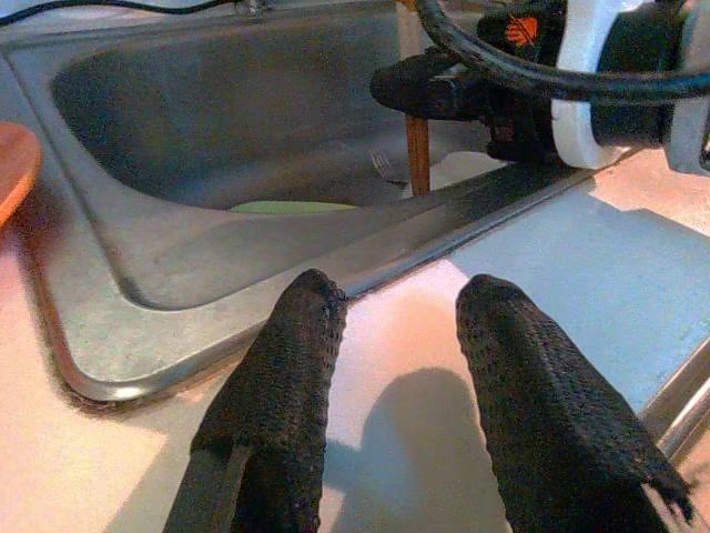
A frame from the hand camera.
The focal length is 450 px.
[request] From the camera, how far is the spot at pixel (x=324, y=361)?
A. 158 mm
B. 77 mm
[reply] B. 77 mm
[request] From the camera, how far is the spot at pixel (x=77, y=516)?
A. 88 mm
B. 46 mm
[reply] A. 88 mm
[request] From the camera, how far is the spot at pixel (x=411, y=462)?
A. 383 mm
B. 96 mm
C. 763 mm
D. 192 mm
[reply] B. 96 mm
[request] From the camera, how far is the spot at pixel (x=274, y=379)?
A. 144 mm
B. 685 mm
C. 314 mm
D. 66 mm
[reply] D. 66 mm
[request] From the camera, how far is the spot at pixel (x=37, y=47)?
A. 367 mm
B. 786 mm
[reply] A. 367 mm
[request] From the camera, how far is the spot at pixel (x=445, y=86)?
A. 118 mm
B. 252 mm
C. 173 mm
D. 368 mm
[reply] C. 173 mm
